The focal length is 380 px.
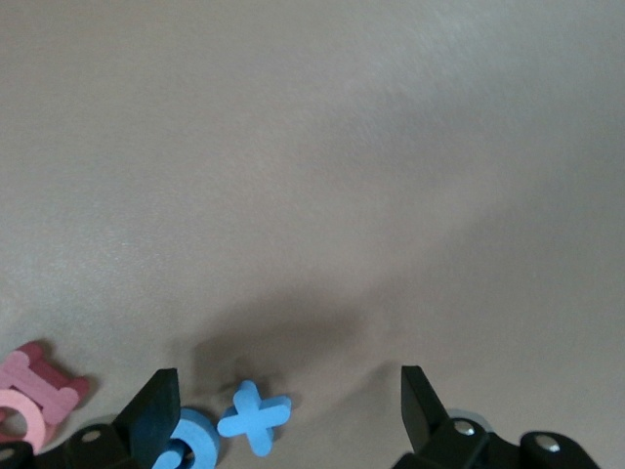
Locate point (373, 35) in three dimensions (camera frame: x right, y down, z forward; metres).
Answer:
(0.023, -0.078, 0.146)

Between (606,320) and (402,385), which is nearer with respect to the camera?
(402,385)

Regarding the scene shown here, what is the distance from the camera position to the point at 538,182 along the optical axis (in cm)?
15.5

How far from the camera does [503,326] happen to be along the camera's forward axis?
16.0cm

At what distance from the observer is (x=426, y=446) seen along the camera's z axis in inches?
3.78

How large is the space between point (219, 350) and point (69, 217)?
0.080 metres

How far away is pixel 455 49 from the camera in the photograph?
14.8 centimetres

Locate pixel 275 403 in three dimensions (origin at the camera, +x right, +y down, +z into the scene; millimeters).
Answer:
(-16, 68, 154)

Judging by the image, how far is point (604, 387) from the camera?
165 mm

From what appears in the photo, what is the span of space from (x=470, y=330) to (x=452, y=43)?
0.385ft

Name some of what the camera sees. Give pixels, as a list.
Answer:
- blue ring-shaped letter (193, 437)

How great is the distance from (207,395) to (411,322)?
3.58 inches

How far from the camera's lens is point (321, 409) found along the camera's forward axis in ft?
0.527

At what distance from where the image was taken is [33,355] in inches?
5.82

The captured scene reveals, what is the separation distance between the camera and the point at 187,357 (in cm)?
15.6
